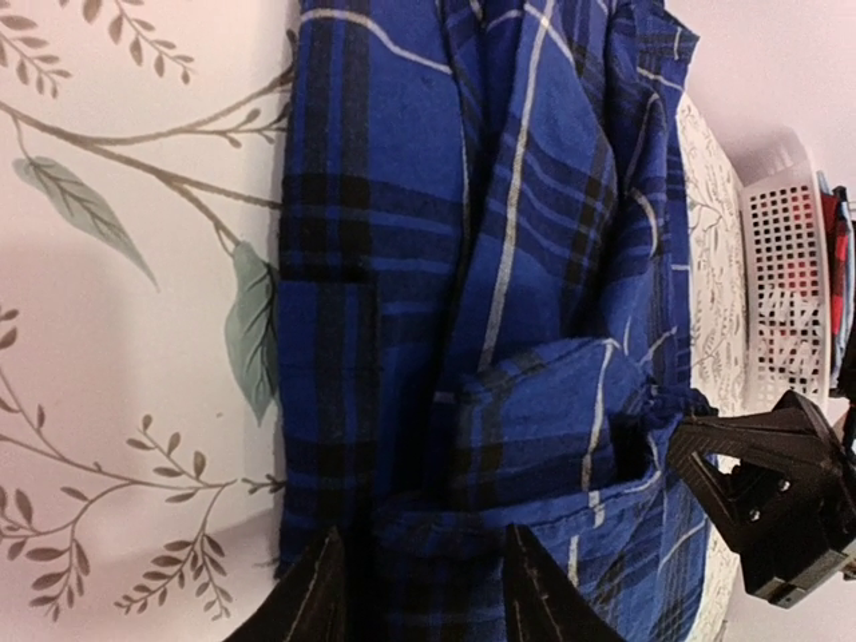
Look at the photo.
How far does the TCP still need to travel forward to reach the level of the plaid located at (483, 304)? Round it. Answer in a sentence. Moving straight along its axis, the tool tip reaches the level of the plaid located at (483, 304) after 2 in.
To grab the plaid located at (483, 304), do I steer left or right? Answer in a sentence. The plaid located at (483, 304) is positioned to the gripper's right.
